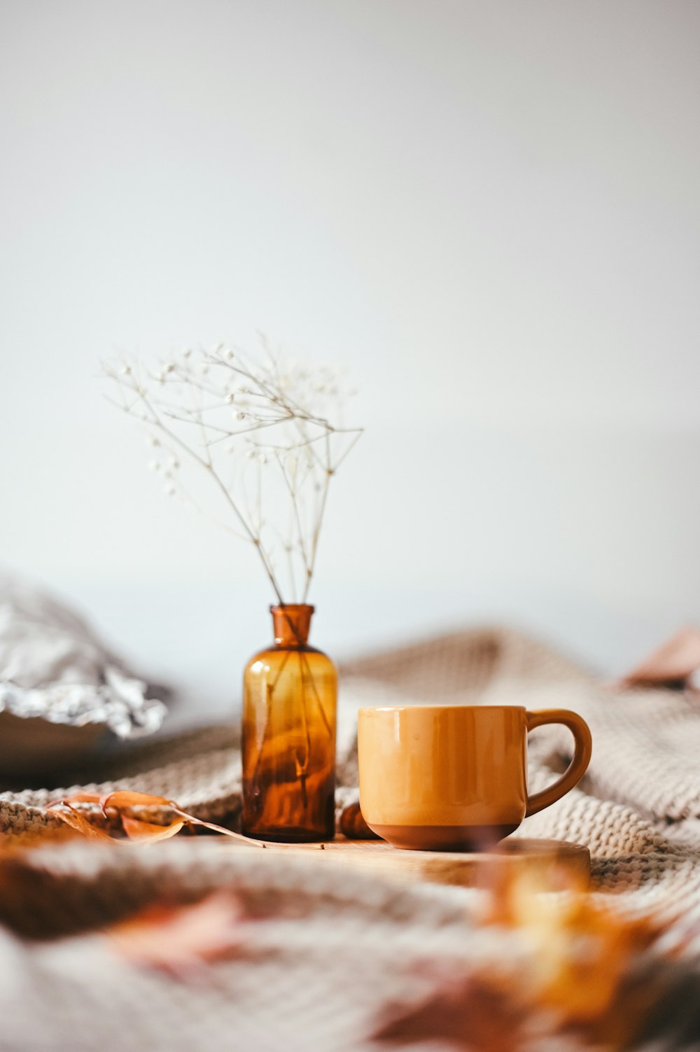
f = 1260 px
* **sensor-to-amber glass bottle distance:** 700mm
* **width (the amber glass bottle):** 50mm
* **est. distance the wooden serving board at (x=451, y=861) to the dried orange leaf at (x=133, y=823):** 198mm
